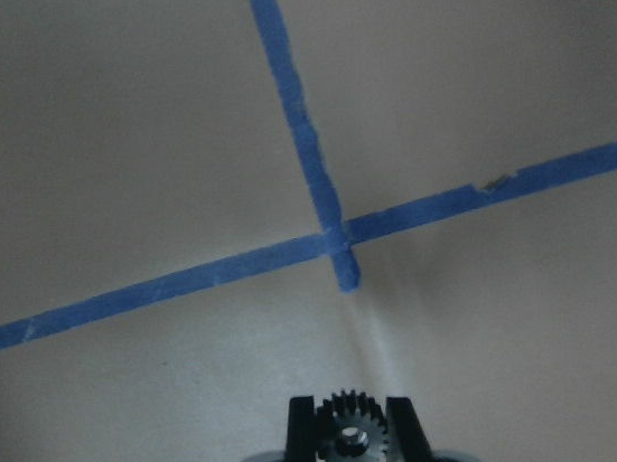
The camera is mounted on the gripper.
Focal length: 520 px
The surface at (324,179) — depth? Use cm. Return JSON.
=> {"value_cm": 20.1}
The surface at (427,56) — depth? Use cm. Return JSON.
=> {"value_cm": 19.1}
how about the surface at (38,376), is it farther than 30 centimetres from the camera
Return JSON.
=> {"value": false}
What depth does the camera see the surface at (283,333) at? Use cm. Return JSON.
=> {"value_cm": 21.3}
